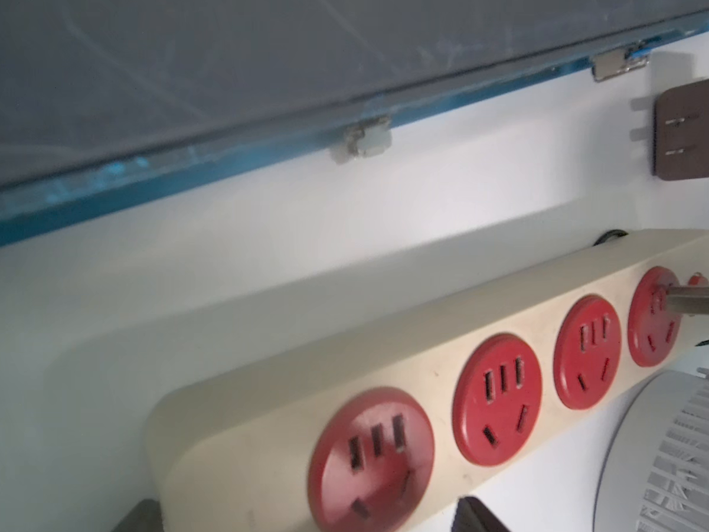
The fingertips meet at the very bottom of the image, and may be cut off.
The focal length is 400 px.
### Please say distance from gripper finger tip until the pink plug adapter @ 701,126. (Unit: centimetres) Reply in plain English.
I'd put it at 23.7 cm.

